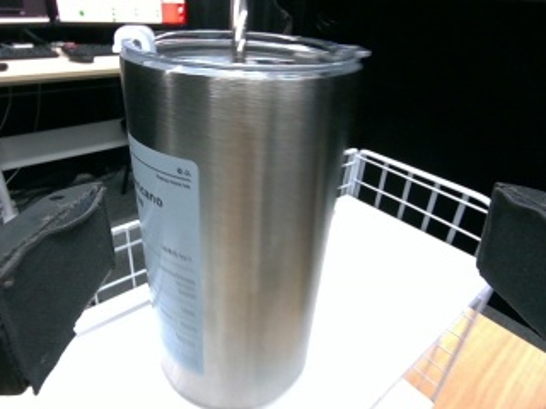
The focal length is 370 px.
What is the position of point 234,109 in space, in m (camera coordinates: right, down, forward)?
(-0.012, -0.029, 0.113)

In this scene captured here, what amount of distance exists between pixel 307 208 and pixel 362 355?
129 mm

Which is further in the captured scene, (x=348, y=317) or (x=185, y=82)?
(x=348, y=317)

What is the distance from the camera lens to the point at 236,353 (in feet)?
0.532

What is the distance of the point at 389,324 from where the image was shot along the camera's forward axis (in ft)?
0.807

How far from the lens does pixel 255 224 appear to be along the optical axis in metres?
0.131

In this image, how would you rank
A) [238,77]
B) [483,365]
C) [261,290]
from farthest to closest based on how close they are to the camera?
[483,365] > [261,290] > [238,77]

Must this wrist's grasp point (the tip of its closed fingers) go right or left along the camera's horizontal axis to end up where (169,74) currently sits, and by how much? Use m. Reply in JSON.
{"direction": "left", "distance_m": 0.040}

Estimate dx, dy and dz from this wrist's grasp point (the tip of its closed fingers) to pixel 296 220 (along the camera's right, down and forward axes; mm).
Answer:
(0, 4, 27)

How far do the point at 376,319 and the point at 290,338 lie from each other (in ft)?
0.321

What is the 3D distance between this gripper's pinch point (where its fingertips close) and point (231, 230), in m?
0.032

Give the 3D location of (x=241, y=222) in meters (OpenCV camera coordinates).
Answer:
(-0.011, 0.006, 0.130)

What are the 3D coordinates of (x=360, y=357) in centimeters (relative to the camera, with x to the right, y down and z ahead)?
(5.3, 9.2, 22.2)

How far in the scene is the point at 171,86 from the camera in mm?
113

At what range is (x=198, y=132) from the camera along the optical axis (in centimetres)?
11.6

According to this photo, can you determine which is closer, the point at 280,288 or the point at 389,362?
the point at 280,288

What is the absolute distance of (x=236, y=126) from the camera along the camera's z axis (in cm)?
11.5

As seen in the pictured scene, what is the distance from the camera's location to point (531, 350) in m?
0.476

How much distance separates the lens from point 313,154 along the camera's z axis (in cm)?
12.9

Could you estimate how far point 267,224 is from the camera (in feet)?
0.436

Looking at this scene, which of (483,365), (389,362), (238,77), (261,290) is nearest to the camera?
(238,77)

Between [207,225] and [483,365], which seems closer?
[207,225]

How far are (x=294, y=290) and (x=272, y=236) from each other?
3.4 centimetres

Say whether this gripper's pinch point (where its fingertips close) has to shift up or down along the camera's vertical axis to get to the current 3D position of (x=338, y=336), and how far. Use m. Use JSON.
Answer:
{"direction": "down", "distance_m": 0.082}

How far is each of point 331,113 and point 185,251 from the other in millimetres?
73

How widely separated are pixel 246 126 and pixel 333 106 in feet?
0.106
